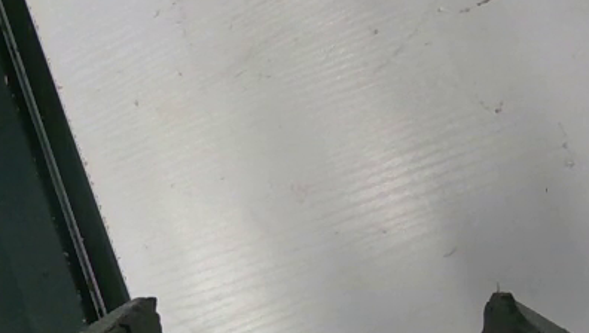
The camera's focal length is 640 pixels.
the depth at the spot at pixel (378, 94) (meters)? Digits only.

0.327

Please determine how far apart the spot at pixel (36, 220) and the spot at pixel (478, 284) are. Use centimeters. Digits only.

24.3

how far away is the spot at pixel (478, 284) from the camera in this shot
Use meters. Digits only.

0.307

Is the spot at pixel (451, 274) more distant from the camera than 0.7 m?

No

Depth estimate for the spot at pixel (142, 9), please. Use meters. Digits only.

0.361

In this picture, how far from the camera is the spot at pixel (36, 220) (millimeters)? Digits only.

365

